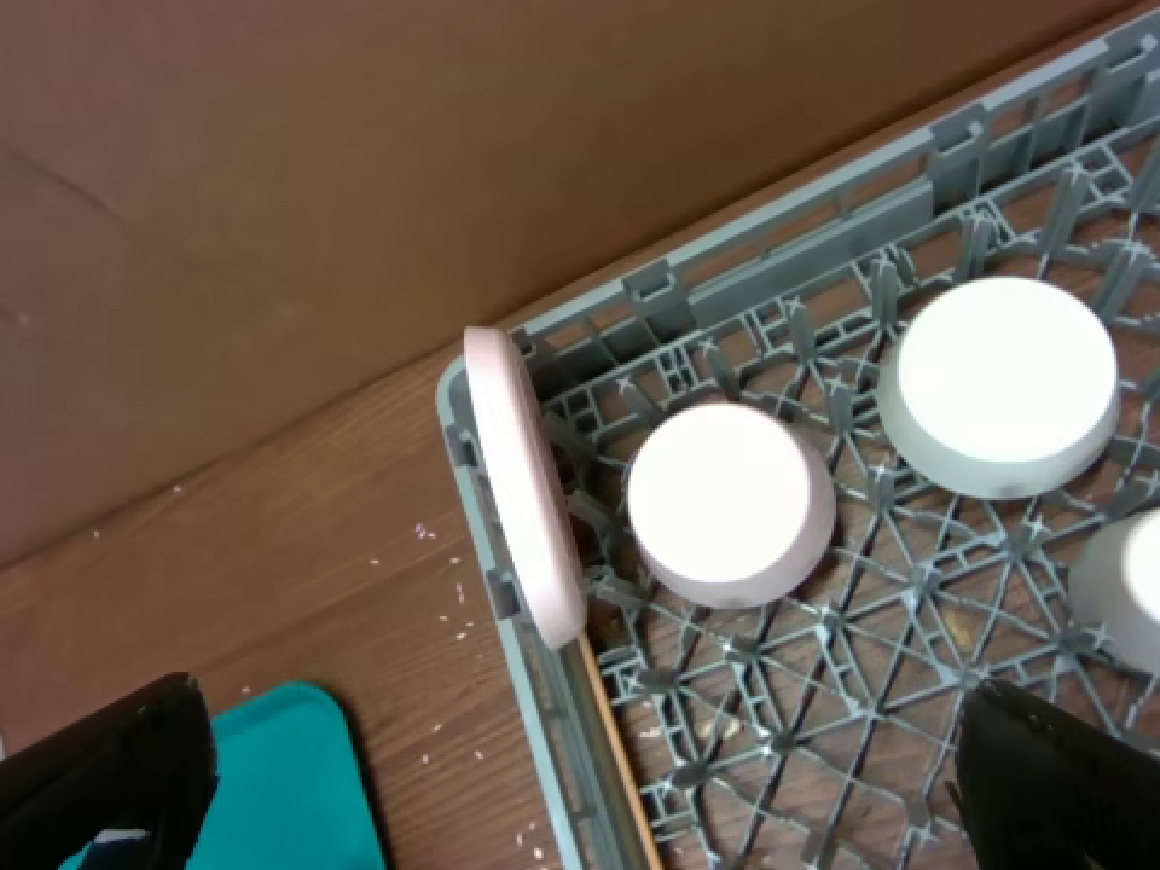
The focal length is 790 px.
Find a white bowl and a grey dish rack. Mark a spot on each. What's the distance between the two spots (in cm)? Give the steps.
White bowl: at (994, 395), depth: about 38.1 cm
Grey dish rack: at (1146, 180), depth: about 44.6 cm
Gap in the image plane: about 17.7 cm
Depth gap = 44.6 - 38.1 = 6.5 cm
Distance = sqrt(gap in the image plane^2 + depth gap^2) = sqrt(17.7^2 + 6.5^2) = 18.9 cm
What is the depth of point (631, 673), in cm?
48.7
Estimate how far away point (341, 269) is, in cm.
50.4
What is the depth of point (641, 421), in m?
0.529
